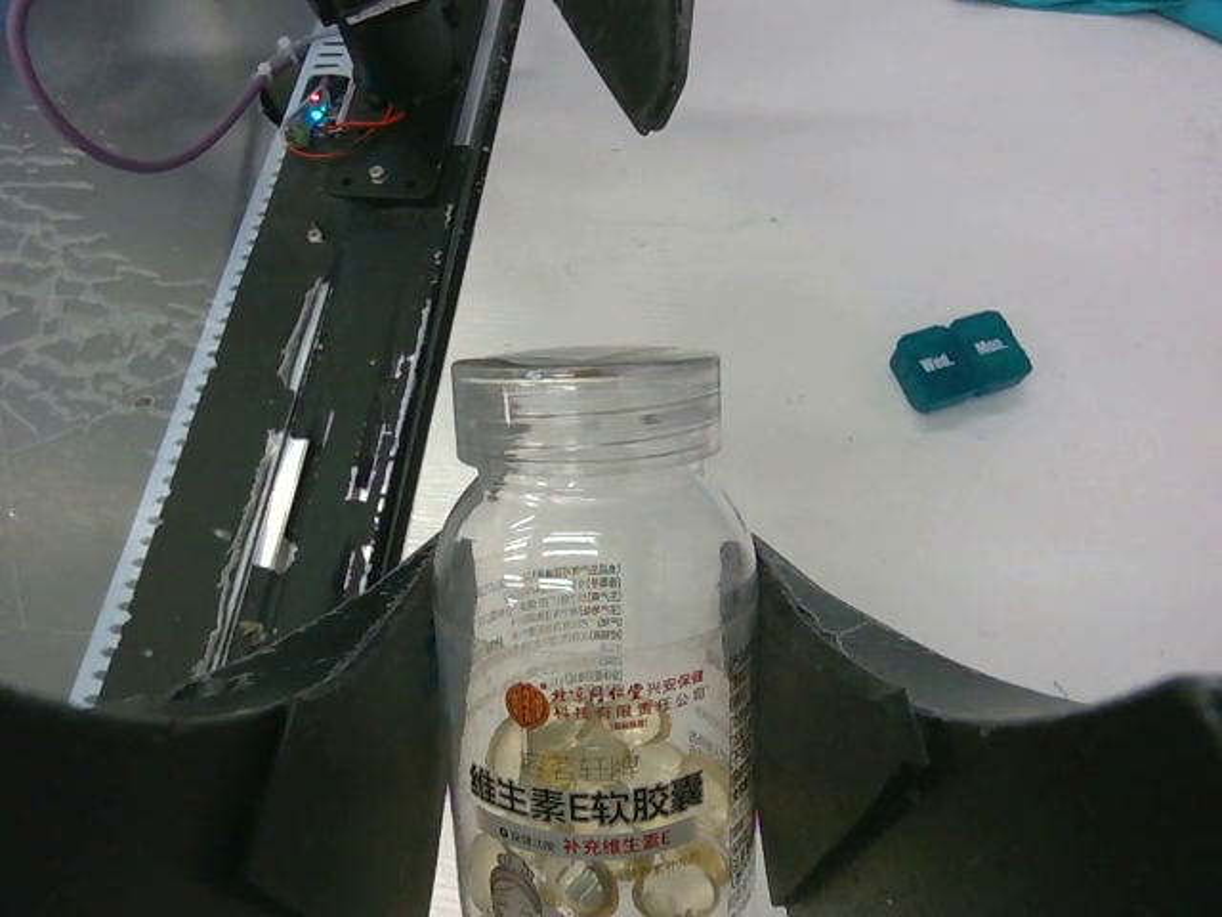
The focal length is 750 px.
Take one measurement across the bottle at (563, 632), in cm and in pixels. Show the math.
Real size ≈ 4.7 cm
Edges: (438, 632), (753, 632)
Apparent size = 753 − 438 = 315 px
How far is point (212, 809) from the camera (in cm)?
5.4
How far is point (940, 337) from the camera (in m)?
0.370
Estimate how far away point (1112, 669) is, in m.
0.326
